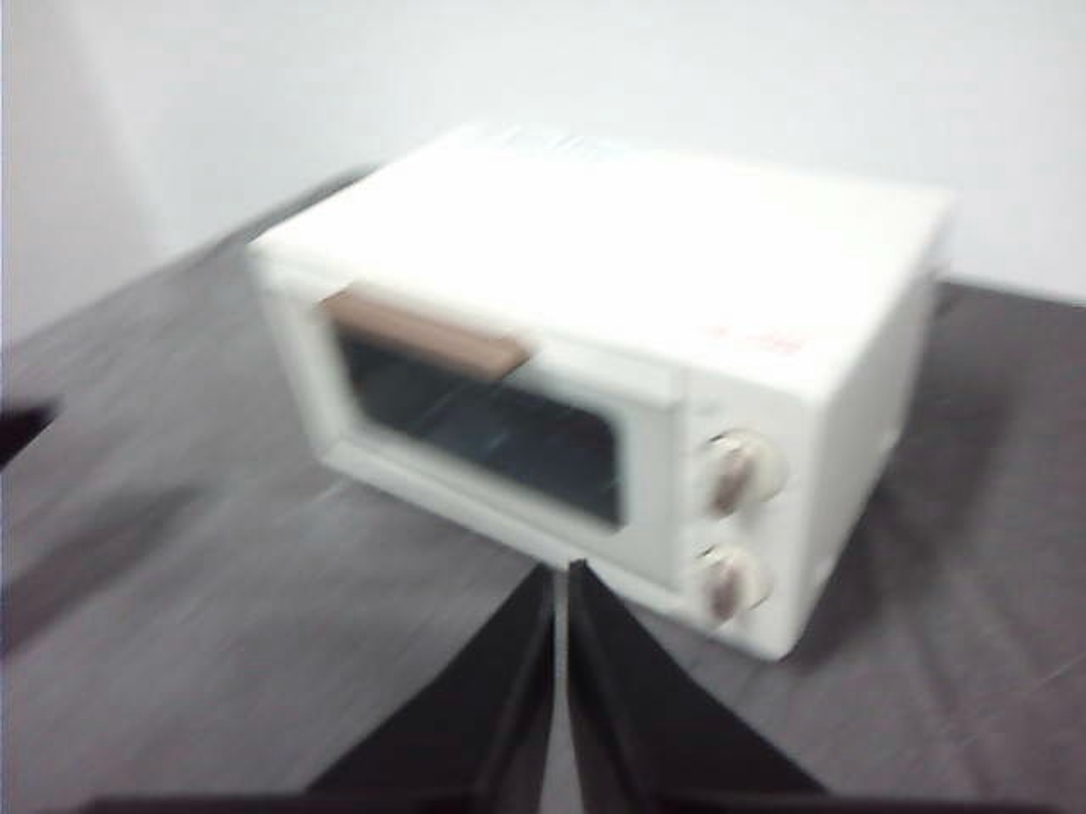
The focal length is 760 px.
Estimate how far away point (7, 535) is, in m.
0.582
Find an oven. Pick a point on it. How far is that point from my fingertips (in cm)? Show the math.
Where the fingertips would meet: at (562, 588), depth ≈ 12.3 cm
Oven: at (628, 356), depth ≈ 34.9 cm
Forward = object depth − fingertip depth = 34.9 − 12.3 = 22.6 cm
Right of the fingertips ≈ 3.2 cm
Down from the fingertips ≈ -5.1 cm
Distance = √(forward² + right² + down²) = √(22.6² + 3.2² + (-5.1)²) = 23.4 cm
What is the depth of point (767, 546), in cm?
36.4
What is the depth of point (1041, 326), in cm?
65.7
